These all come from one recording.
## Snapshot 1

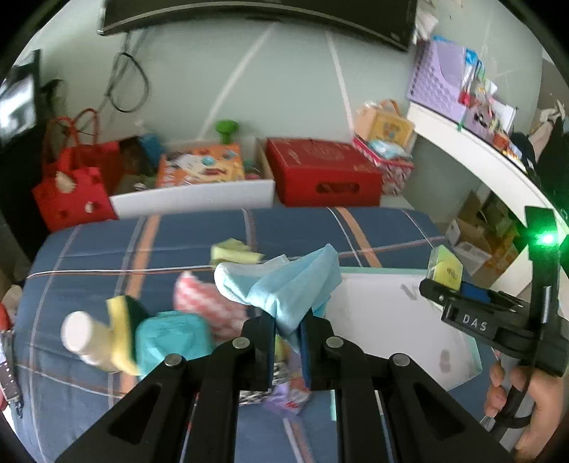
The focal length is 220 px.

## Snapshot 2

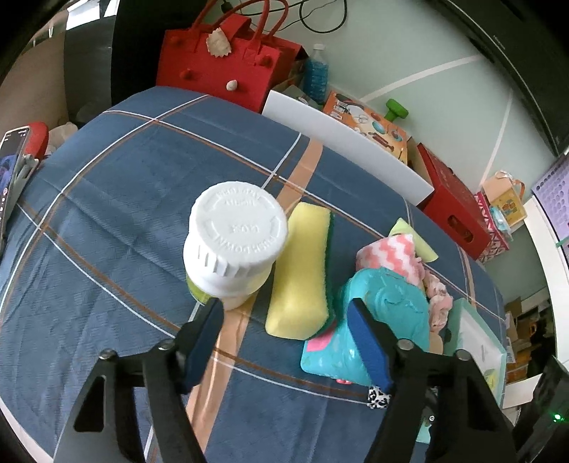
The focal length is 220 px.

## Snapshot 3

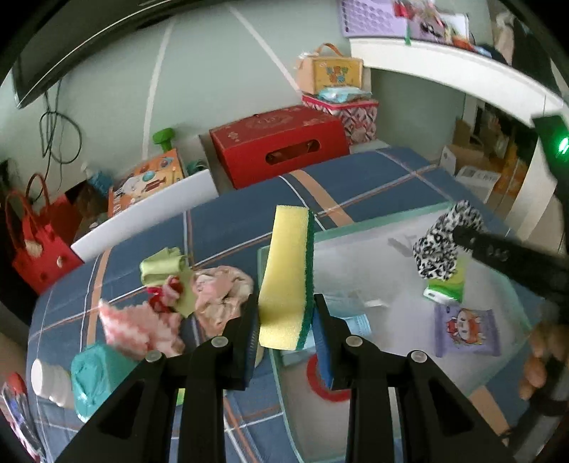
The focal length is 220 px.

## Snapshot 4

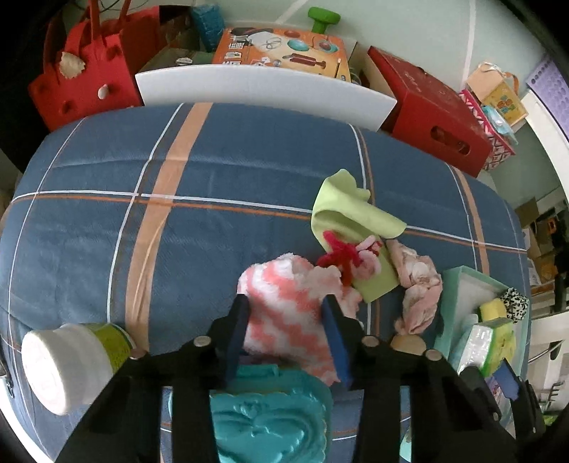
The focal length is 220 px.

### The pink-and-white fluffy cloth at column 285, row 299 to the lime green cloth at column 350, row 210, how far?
The real-world distance between the pink-and-white fluffy cloth at column 285, row 299 and the lime green cloth at column 350, row 210 is approximately 9.5 cm.

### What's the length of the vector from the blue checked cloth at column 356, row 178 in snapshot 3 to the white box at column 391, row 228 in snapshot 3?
Going straight from the blue checked cloth at column 356, row 178 in snapshot 3 to the white box at column 391, row 228 in snapshot 3 covers 14.4 cm.

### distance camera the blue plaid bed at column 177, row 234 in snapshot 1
The distance from the camera to the blue plaid bed at column 177, row 234 in snapshot 1 is 38.9 cm.

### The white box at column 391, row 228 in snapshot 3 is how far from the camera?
Looking through the camera, the white box at column 391, row 228 in snapshot 3 is about 27.0 cm away.

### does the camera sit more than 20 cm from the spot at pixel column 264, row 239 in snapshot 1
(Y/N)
Y

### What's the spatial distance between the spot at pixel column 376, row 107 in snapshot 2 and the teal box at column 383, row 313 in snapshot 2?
Measured in 3D, the distance from the spot at pixel column 376, row 107 in snapshot 2 to the teal box at column 383, row 313 in snapshot 2 is 68.3 cm.

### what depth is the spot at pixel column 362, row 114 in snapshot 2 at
Seen from the camera, the spot at pixel column 362, row 114 in snapshot 2 lies at a depth of 44.5 cm.

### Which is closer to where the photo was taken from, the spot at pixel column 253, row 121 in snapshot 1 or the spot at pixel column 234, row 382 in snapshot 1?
Between the spot at pixel column 253, row 121 in snapshot 1 and the spot at pixel column 234, row 382 in snapshot 1, the one closer to the camera is the spot at pixel column 234, row 382 in snapshot 1.

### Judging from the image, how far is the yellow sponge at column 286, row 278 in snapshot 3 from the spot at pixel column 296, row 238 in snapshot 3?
The distance separating the yellow sponge at column 286, row 278 in snapshot 3 and the spot at pixel column 296, row 238 in snapshot 3 is roughly 3.0 cm.

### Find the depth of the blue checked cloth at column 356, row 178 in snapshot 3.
The z-distance from the camera to the blue checked cloth at column 356, row 178 in snapshot 3 is 37.4 cm.

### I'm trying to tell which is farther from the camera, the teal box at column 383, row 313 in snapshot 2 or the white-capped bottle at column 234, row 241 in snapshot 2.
Comparing the teal box at column 383, row 313 in snapshot 2 with the white-capped bottle at column 234, row 241 in snapshot 2, the object at greater depth is the teal box.

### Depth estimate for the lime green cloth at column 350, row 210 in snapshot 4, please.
Looking through the camera, the lime green cloth at column 350, row 210 in snapshot 4 is about 16.4 cm away.

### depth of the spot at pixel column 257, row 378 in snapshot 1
The distance from the camera to the spot at pixel column 257, row 378 in snapshot 1 comes out to 6.4 cm.

